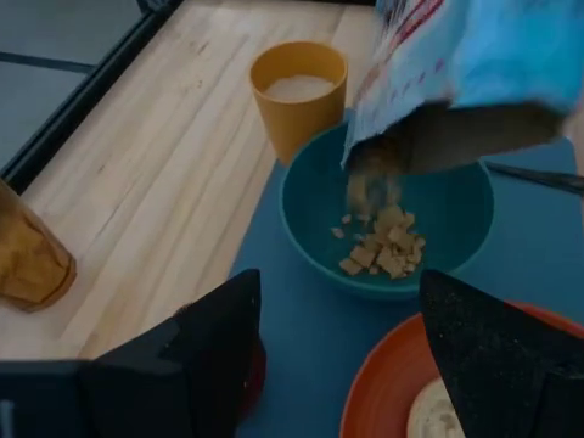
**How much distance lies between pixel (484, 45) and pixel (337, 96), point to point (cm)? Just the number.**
22.2

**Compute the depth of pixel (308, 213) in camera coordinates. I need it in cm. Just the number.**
31.5

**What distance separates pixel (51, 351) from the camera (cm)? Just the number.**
31.6

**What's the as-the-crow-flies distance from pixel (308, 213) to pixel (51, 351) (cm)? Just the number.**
22.9

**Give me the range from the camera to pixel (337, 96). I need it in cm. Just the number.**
30.5

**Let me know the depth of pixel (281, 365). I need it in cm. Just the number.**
28.6

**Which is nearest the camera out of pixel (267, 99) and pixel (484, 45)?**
pixel (484, 45)

